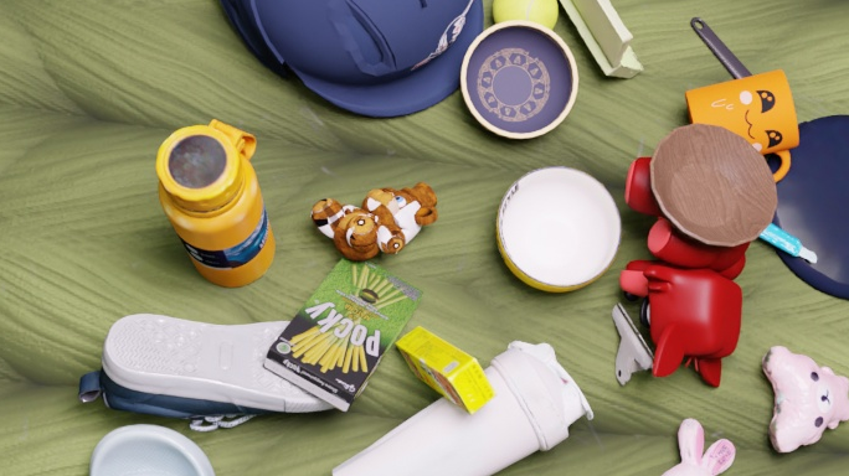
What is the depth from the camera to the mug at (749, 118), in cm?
112.3
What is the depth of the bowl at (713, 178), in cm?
98.0
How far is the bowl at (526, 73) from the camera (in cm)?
111.0
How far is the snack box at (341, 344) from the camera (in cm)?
100.2
